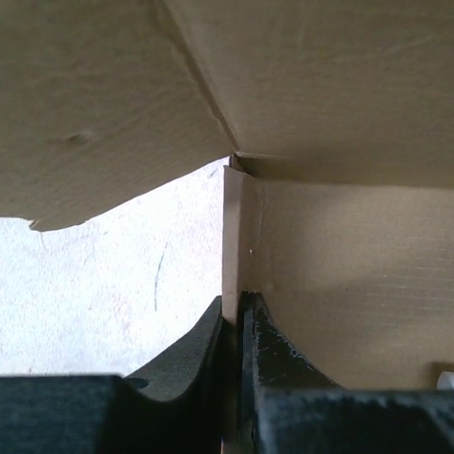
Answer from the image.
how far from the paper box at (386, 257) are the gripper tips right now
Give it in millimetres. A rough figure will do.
62
